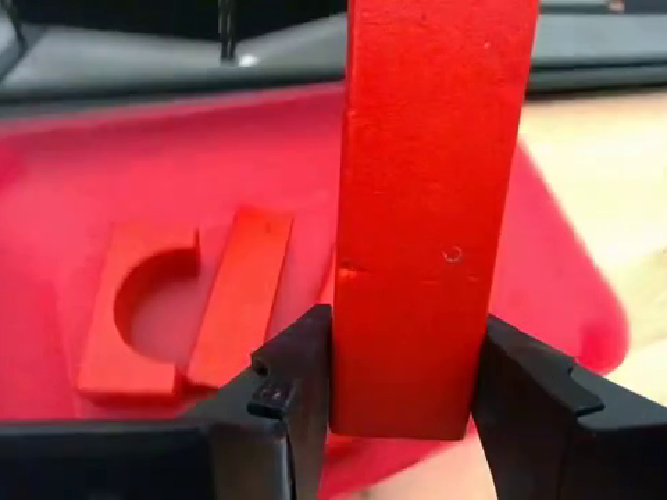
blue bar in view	N
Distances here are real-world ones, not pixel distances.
pixel x=373, y=421 / pixel x=361, y=389 distance	0.8 cm
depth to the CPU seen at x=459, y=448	not found
sensor-to-red bar seen at x=428, y=209 distance	7.6 cm
